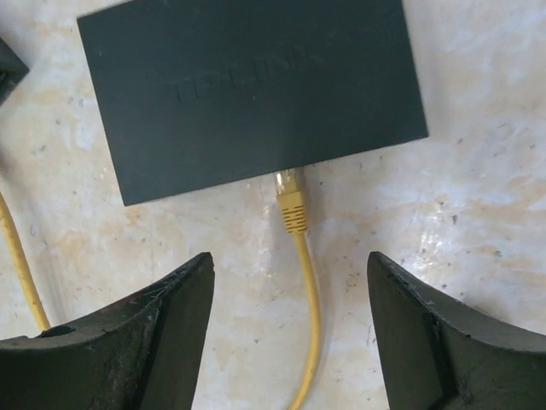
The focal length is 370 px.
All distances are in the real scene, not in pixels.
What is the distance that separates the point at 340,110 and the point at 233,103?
5.3 centimetres

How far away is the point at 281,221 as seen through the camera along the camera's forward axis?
209mm

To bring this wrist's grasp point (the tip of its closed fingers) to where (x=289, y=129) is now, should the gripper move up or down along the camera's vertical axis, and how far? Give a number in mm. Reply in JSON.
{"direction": "up", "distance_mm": 58}

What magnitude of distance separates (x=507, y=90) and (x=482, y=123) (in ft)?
0.07

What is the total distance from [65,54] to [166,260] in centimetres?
13.6

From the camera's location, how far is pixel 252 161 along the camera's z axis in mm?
185

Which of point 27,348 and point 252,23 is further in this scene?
point 252,23

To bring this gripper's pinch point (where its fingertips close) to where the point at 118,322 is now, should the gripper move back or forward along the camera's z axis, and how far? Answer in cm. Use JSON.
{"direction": "back", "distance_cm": 6.9}

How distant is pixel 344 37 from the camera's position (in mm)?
169

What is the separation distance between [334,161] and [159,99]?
0.10 meters

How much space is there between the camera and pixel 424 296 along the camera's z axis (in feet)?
0.30

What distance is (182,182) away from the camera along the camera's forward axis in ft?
0.64

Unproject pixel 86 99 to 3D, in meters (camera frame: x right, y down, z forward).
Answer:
(-0.110, -0.063, 0.227)

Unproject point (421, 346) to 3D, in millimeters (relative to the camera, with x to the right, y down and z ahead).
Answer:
(34, 32, 81)

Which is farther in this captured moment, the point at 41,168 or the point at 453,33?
the point at 41,168

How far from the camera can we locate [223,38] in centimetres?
18.1

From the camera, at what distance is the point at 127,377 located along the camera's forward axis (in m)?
0.07

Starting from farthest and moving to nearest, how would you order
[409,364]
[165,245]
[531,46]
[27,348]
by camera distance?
[165,245] → [531,46] → [409,364] → [27,348]

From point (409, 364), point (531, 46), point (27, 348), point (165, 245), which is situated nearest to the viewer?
point (27, 348)

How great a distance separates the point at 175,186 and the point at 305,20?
0.340 feet

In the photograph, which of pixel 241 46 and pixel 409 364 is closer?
pixel 409 364

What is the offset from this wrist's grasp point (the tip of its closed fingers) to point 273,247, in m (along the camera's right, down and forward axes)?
(-0.007, 0.003, 0.063)

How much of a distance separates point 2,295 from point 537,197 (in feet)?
1.08

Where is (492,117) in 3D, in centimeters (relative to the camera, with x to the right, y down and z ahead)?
(11.3, -4.5, 18.0)

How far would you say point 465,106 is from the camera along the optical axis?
0.600 feet

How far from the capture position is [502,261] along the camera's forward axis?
7.33 inches

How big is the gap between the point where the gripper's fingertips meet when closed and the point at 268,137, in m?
0.07
